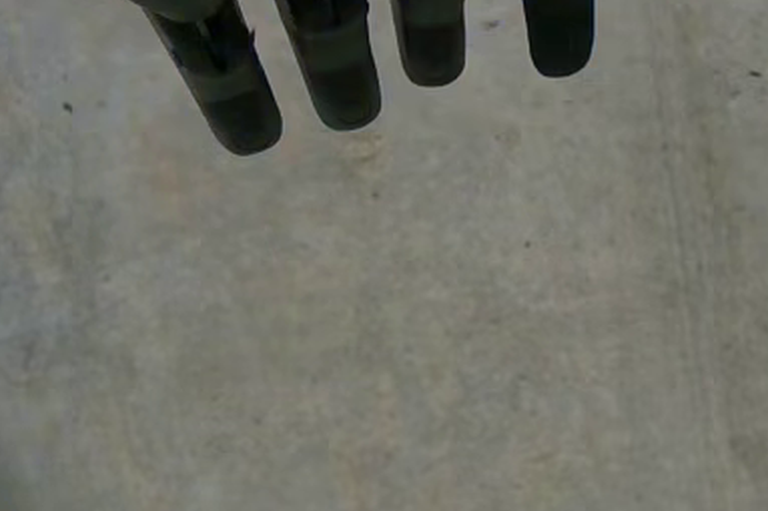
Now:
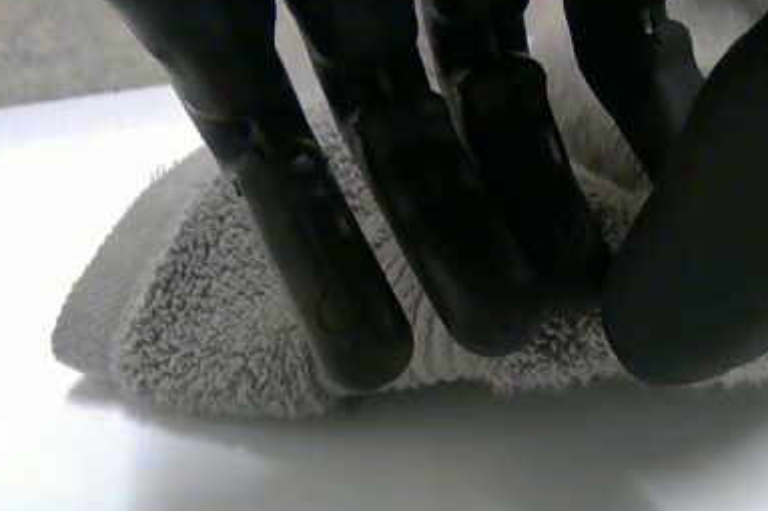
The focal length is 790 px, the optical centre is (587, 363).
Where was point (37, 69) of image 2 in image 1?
out of view
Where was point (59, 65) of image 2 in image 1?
out of view
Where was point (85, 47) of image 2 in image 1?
out of view
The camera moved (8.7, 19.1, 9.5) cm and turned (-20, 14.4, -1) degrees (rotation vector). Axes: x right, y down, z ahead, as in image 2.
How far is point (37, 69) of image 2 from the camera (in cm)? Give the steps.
Same point in image 1: out of view, so can't triangulate
Depth by eye ≈ 55.0 cm
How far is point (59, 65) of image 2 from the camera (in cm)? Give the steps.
Same point in image 1: out of view, so can't triangulate
Depth by eye ≈ 55.4 cm
